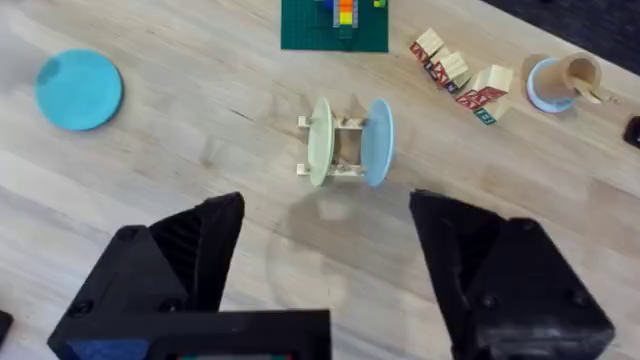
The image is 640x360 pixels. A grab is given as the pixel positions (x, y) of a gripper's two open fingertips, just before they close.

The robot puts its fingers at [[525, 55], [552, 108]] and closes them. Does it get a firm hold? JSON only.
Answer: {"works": false, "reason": "finger_hits_object"}

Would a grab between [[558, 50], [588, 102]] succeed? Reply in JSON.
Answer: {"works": true}

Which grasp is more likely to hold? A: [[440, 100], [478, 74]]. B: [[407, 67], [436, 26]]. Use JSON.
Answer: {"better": "B", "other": "slips"}

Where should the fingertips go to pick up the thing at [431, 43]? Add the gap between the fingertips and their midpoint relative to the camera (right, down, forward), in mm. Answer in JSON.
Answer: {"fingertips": [[422, 72], [456, 50]], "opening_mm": 60, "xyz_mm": [164, -162, 523]}

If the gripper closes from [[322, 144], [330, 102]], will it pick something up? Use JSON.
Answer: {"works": false, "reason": "finger_hits_object"}

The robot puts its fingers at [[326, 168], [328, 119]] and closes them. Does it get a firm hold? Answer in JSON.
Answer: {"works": false, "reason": "too_narrow"}

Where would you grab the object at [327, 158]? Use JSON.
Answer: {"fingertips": [[305, 145], [349, 139]]}

